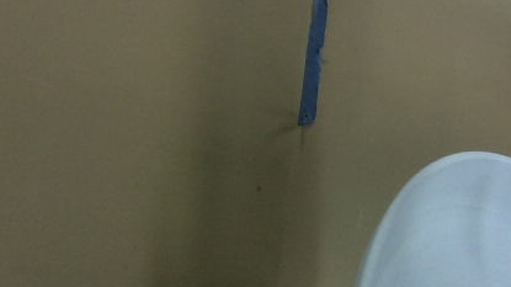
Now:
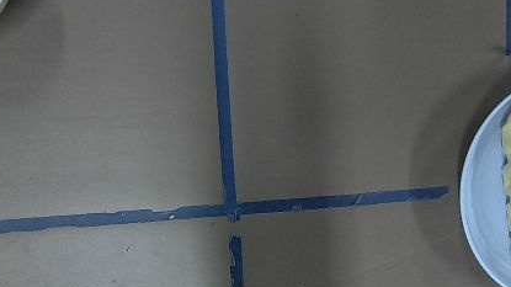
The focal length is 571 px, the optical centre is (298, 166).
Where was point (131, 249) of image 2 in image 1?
out of view
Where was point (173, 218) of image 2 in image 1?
out of view
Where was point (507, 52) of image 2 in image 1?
[301, 120]
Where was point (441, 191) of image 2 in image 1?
out of view
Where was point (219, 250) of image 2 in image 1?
out of view
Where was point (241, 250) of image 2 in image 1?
out of view
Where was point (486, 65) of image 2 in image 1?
[267, 132]
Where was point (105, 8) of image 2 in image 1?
out of view
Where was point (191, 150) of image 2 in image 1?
out of view
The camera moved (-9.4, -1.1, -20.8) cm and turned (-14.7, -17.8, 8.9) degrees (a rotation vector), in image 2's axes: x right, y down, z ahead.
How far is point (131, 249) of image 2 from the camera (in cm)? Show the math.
In image 1: out of view, so can't triangulate
Depth ≈ 45.4 cm
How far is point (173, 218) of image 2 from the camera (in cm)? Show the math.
In image 1: out of view, so can't triangulate
Depth ≈ 45.7 cm
